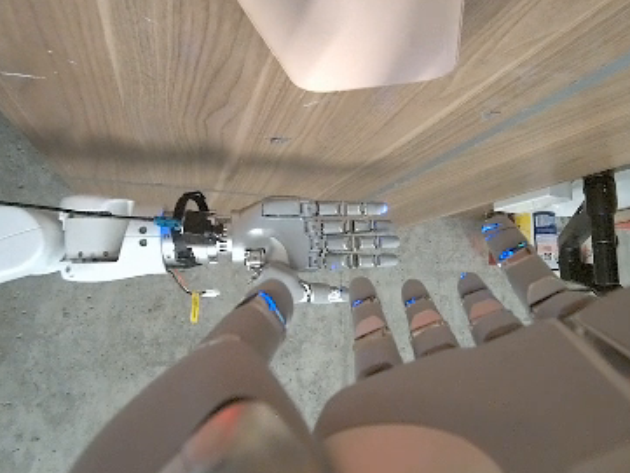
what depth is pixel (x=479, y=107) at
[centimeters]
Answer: 36.1 centimeters from the camera.
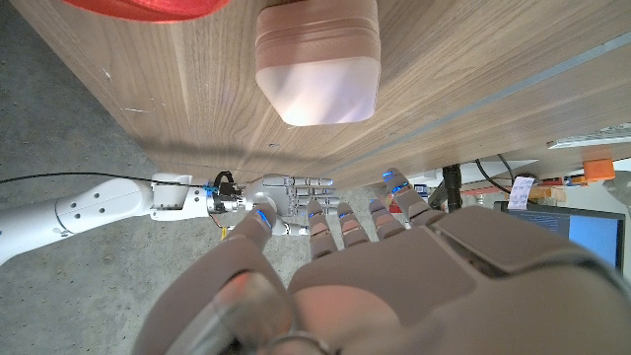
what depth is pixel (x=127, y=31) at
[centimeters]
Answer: 18.9 centimeters from the camera.
